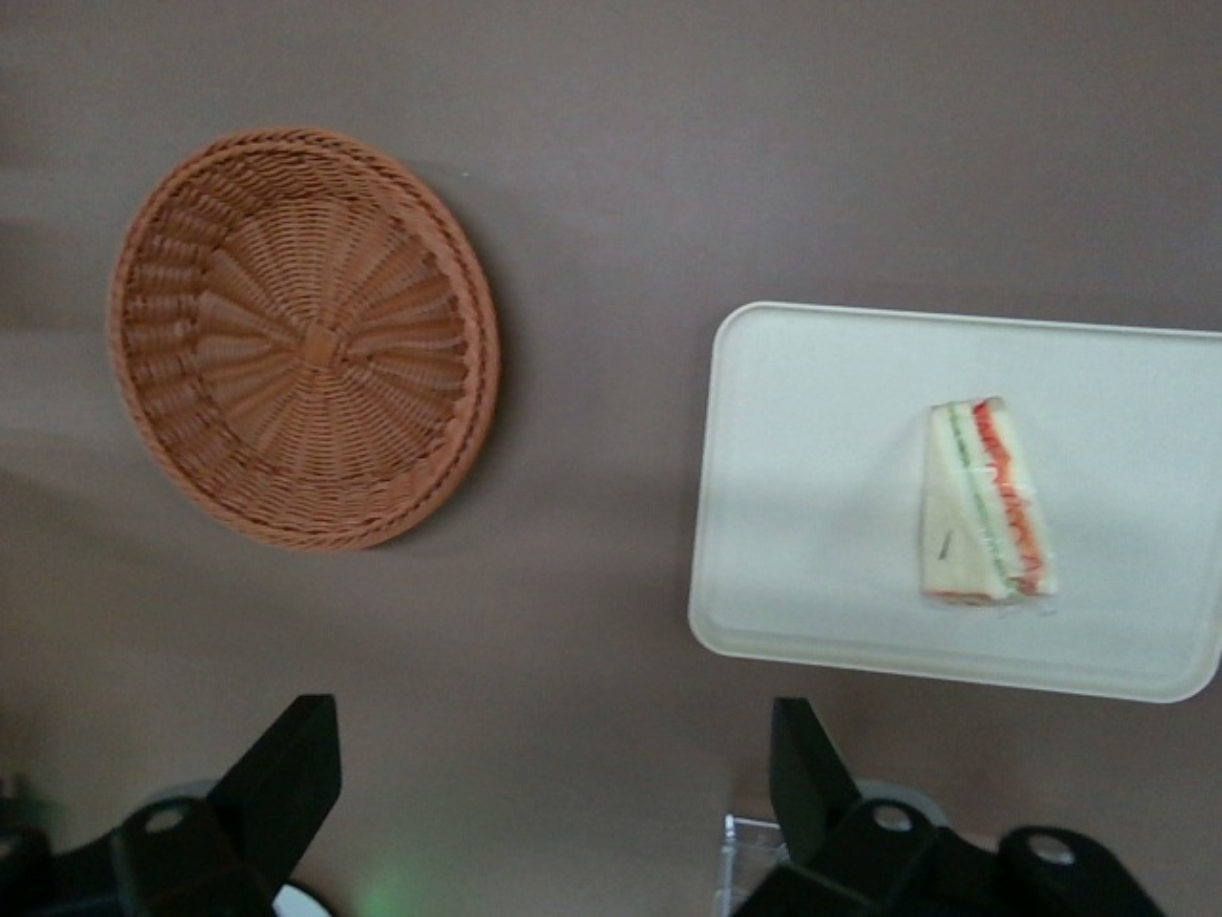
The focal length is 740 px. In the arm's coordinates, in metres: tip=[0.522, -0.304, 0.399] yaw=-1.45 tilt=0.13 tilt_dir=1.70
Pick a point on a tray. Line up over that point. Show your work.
Tray: at (825, 390)
Going straight down, the gripper lands at: (666, 449)
Error right in the image ≈ 0.114 m
Error up in the image ≈ 0.044 m
Image right, in the arm's axes = (cos(yaw), sin(yaw)) = (cos(-1.45), sin(-1.45)) = (0.121, -0.993)
Image up, in the arm's axes = (-sin(yaw), cos(yaw)) = (0.993, 0.121)
Move = error right × image right + error up × image up = 0.114 × (0.121, -0.993) + 0.044 × (0.993, 0.121) = (0.057, -0.108) m
New position = tip + move = (0.522, -0.304) + (0.057, -0.108) = (0.579, -0.412) m
Length of the move = √(0.057² + (-0.108)²) = 0.122 m
Lined up to begin with (within 0.02 m)? 0.122 ≥ 0.02, so no
